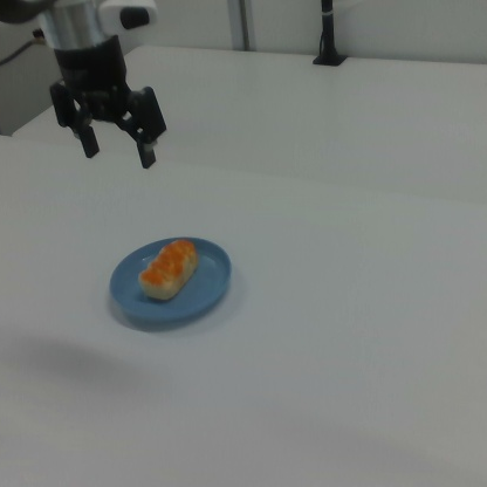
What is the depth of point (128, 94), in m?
0.83
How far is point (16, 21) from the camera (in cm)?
69.5
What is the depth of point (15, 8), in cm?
67.8
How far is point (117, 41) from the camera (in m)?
0.82
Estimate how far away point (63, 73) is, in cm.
82.0
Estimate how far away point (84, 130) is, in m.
0.91
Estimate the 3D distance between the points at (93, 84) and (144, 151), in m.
0.11
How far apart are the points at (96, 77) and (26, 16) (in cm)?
12.8
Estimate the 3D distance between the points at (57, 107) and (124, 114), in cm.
9.7
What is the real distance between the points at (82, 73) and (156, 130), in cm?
10.8
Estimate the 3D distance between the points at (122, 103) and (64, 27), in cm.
11.3
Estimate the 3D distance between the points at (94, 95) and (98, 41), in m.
0.08
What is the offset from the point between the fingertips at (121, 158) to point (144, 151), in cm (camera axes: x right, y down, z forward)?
3.5, -0.6, -4.2
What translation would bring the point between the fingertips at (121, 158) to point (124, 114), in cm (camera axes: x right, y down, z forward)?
1.2, -5.0, -5.4
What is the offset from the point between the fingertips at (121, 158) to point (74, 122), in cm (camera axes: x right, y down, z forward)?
-5.9, -4.6, -0.6
